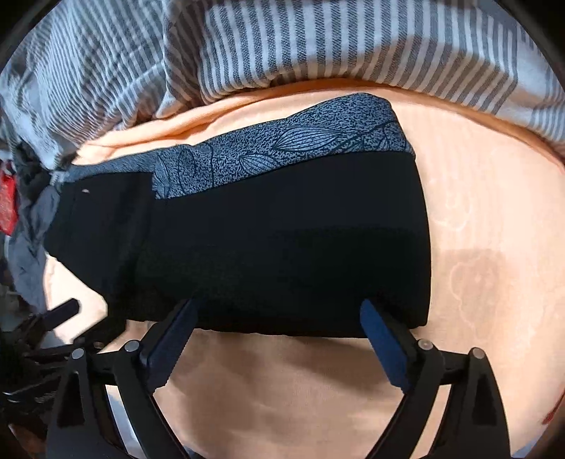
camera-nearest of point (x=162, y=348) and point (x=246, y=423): Point (x=162, y=348)
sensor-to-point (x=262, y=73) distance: 16.4cm
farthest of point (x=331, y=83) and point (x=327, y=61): Point (x=331, y=83)
